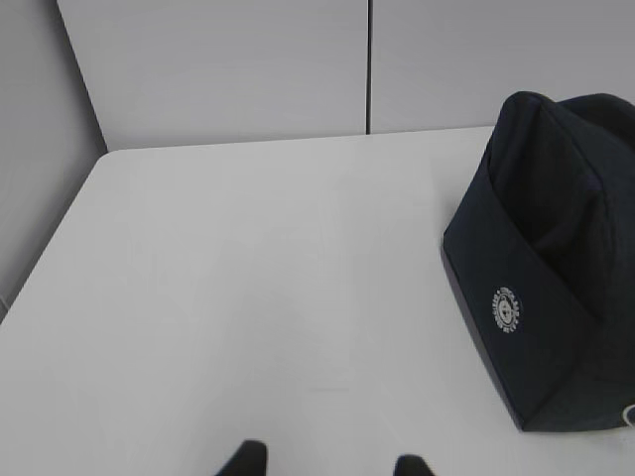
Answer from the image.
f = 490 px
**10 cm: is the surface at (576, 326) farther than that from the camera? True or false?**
true

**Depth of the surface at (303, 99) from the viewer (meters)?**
Looks like 0.709 m.

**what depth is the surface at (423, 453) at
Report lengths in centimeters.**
About 36.2 cm.

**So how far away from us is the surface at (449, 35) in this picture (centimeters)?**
I'd estimate 65.9 cm.

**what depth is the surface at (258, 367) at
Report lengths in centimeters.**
Maybe 43.0 cm.

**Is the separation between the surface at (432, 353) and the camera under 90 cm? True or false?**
true

